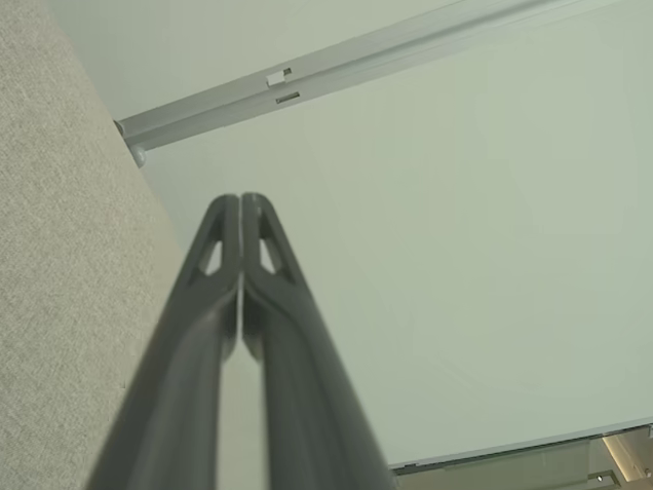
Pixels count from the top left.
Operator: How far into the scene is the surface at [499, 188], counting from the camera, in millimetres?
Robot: 833 millimeters
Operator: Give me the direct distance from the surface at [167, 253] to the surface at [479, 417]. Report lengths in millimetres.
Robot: 940 millimeters
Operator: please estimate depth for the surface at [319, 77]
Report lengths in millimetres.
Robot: 692 millimeters
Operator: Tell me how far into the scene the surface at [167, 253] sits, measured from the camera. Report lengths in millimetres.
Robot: 425 millimeters
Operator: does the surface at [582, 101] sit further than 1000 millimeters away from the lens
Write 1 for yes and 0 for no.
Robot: 0
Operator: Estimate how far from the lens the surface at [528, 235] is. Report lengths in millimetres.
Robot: 890 millimeters
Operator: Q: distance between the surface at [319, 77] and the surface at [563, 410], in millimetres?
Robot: 884 millimeters
